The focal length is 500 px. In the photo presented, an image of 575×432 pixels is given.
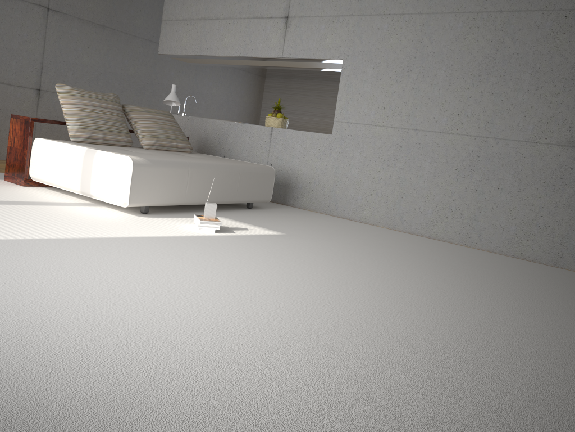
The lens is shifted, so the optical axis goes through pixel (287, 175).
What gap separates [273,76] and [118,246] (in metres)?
9.12

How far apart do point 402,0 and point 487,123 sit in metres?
1.77

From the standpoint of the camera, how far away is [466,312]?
2.90 m

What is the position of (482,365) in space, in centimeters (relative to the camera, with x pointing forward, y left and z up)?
(215, -84, -82)

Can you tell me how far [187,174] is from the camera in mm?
4802

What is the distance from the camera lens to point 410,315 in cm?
270

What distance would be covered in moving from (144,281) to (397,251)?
259 cm

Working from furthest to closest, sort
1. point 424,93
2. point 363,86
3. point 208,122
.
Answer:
1. point 208,122
2. point 363,86
3. point 424,93

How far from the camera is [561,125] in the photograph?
4872mm

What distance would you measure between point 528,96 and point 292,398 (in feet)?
14.6

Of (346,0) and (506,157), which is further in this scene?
(346,0)

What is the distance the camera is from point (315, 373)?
1843mm

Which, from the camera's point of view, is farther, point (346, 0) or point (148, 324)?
point (346, 0)

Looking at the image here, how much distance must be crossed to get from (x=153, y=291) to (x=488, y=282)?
2.55m

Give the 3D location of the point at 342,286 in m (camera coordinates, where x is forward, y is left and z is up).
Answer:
(3.08, -0.34, -0.68)

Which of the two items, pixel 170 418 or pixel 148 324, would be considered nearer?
pixel 170 418

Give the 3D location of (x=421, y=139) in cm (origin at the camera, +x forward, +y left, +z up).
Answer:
(565, -152, 41)

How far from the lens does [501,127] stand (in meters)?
5.18

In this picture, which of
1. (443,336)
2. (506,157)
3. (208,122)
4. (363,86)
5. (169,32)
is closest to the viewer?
(443,336)

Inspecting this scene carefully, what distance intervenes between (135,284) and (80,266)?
40 cm

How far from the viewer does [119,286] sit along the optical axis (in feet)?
8.18

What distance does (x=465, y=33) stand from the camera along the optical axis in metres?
5.41

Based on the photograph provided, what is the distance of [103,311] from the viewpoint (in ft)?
7.04
